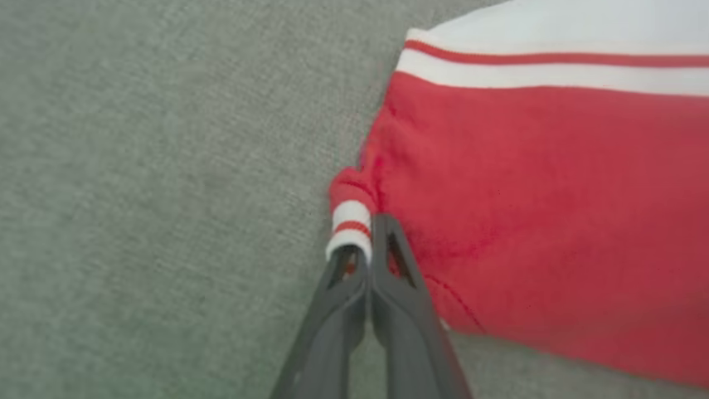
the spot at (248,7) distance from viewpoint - 13.9 cm
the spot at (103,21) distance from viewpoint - 12.4 cm
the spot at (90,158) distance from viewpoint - 10.9 cm
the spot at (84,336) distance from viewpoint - 9.3 cm
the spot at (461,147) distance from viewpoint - 13.4 cm
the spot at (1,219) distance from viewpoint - 9.8 cm
